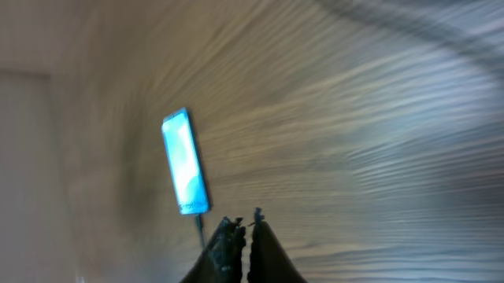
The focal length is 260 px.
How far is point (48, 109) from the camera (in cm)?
89.6
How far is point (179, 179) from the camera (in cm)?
41.2
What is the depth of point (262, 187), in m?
0.315
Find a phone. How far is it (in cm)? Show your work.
Pixel: (176, 128)
Opposite edges: (172, 113), (195, 213)
Size in pixels = sqrt((195 - 172)^2 + (213 - 113)^2) = 103 px
Physical size: about 16.0 cm
Distance from the camera = focal length * physical size / size in pixels = 260 * 16.0 / 103 = 40.4 cm
